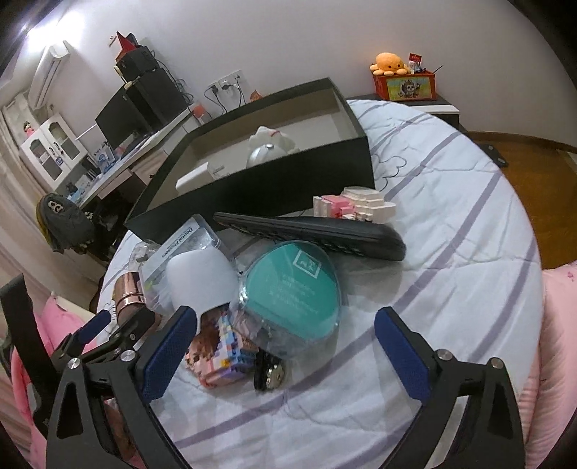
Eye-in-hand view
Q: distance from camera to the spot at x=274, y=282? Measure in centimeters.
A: About 10.9 cm
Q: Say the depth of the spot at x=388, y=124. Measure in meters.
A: About 0.223 m
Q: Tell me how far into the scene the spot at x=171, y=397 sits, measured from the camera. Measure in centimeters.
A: About 12.9 cm
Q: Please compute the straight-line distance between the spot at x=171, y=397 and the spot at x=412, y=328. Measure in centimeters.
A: About 17.8 cm
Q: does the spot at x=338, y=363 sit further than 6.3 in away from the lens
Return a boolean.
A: False
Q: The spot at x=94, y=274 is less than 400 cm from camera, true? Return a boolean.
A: True
